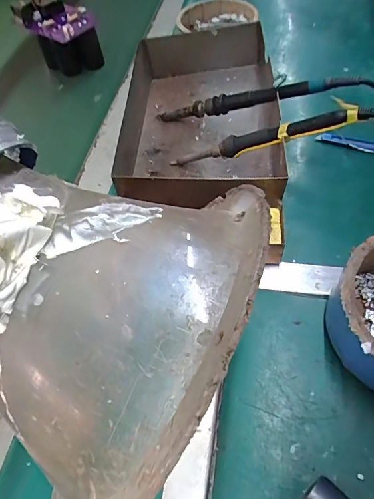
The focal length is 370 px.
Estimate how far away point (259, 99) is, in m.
0.406
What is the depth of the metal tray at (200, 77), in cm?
43.2
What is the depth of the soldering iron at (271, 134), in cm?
37.3
